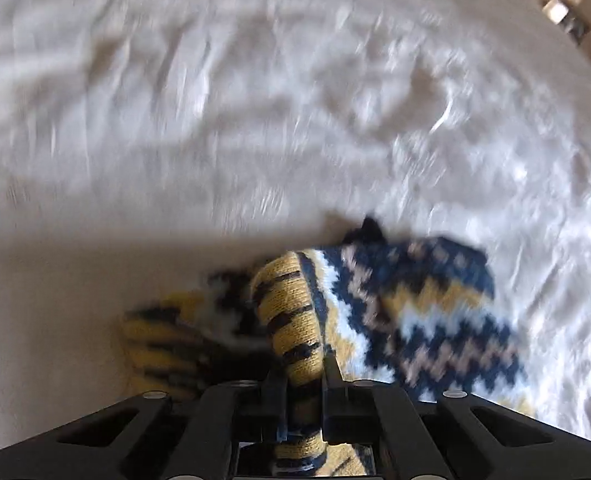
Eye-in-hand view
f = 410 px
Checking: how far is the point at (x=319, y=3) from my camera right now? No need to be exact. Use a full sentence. From the viewpoint of this photo, the point at (x=319, y=3) is 42 centimeters away.
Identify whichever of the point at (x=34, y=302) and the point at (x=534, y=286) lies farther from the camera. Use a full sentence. In this photo, of the point at (x=34, y=302) and the point at (x=534, y=286), the more distant one is the point at (x=534, y=286).
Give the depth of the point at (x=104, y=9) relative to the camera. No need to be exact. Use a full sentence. The distance between the camera and the point at (x=104, y=9) comes out to 27 centimeters.
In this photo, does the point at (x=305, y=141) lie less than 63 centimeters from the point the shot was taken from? yes
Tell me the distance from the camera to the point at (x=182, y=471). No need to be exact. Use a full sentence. The z-distance from the camera to the point at (x=182, y=471) is 6 centimeters.
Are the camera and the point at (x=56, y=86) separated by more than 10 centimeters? yes
